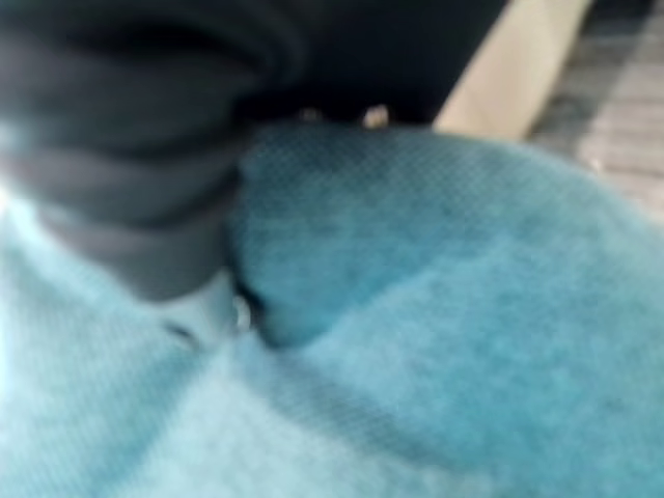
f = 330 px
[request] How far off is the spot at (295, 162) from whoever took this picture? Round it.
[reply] That's 11 cm.
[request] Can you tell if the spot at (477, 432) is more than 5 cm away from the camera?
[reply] Yes
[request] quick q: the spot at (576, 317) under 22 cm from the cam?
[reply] Yes
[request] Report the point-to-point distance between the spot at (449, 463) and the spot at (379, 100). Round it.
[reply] 12 cm
